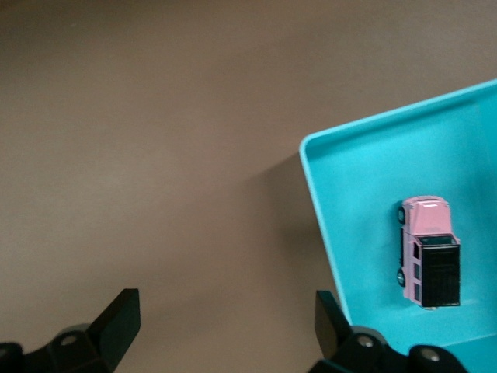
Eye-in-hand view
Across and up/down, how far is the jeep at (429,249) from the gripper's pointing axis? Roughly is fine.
Right: 21 cm, then down: 3 cm.
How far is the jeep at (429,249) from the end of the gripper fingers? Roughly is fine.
27 cm.
